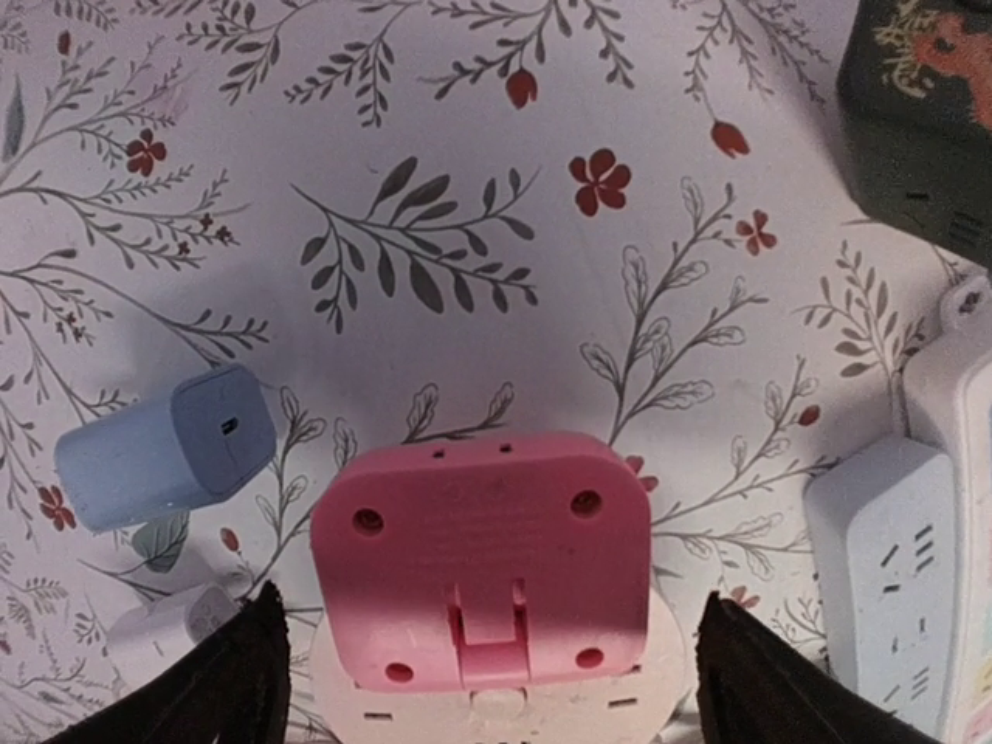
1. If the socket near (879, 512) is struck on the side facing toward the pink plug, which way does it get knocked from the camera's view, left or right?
right
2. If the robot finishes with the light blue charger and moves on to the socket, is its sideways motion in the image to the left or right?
right
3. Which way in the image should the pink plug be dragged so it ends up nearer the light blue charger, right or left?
left
